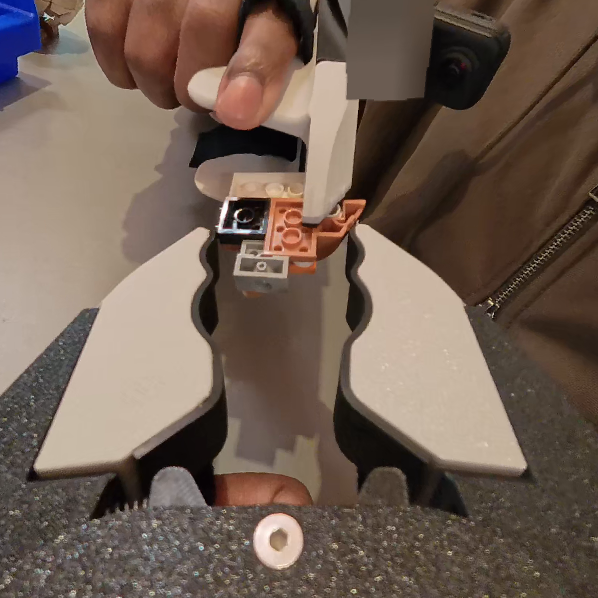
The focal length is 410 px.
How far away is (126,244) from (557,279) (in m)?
0.235

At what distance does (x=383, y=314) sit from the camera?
9.2cm

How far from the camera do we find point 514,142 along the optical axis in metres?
0.234

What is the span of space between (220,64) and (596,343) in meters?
0.211

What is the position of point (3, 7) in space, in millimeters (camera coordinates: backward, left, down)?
(-288, 230, -227)

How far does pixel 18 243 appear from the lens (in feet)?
0.700

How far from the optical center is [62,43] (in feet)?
1.281

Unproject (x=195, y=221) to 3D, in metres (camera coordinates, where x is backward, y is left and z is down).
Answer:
(-0.267, 0.069, -0.053)

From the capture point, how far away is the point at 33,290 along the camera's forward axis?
0.198m

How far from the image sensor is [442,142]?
10.77 inches

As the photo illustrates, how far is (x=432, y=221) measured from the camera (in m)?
0.266

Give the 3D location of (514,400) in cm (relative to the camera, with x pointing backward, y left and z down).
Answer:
(-7.5, -3.7, 1.7)

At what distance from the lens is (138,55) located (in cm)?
15.7

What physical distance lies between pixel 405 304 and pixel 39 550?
76 millimetres

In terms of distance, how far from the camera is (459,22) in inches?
7.63

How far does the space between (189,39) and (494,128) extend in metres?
0.188

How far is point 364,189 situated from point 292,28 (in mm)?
218
